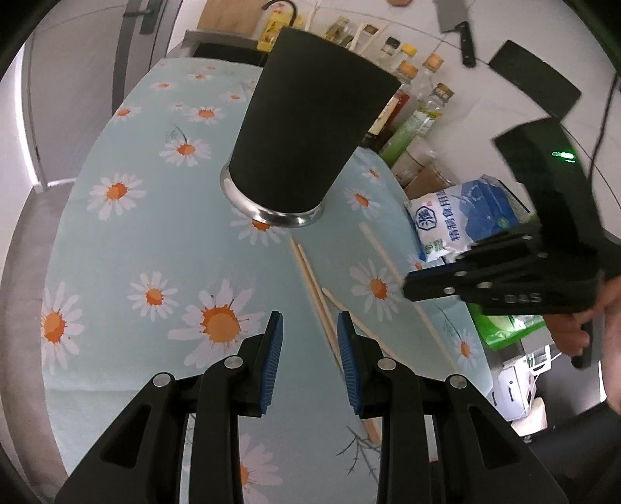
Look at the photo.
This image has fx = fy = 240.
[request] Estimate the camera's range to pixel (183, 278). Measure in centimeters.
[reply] The estimated depth of pixel (183, 278) from the camera is 15.6 cm.
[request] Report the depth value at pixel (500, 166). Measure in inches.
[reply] Relative to the camera, pixel (500, 166) sits at a depth of 10.9 in.
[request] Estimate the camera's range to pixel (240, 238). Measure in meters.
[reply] Measured from the camera, pixel (240, 238) is 0.198 m away.
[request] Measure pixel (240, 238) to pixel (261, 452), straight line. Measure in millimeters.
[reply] The straight-line distance between pixel (240, 238) and pixel (261, 452) is 167 mm.
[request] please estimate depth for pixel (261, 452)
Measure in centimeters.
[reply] From the viewpoint of this photo, pixel (261, 452) is 11.4 cm away.
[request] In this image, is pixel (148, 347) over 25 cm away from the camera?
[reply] nope
